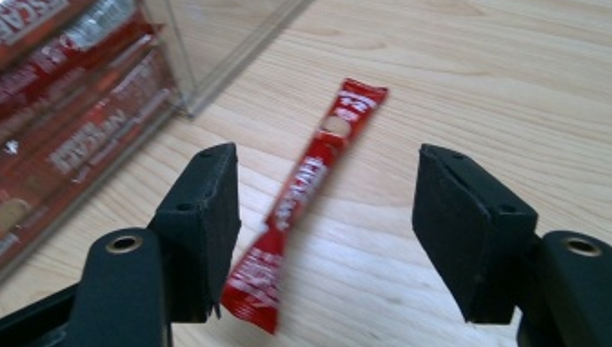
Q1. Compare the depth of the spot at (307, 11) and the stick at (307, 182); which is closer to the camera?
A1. The stick at (307, 182).

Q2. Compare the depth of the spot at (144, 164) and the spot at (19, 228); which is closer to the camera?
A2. The spot at (19, 228).

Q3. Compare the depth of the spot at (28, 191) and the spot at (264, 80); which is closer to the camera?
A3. The spot at (28, 191).

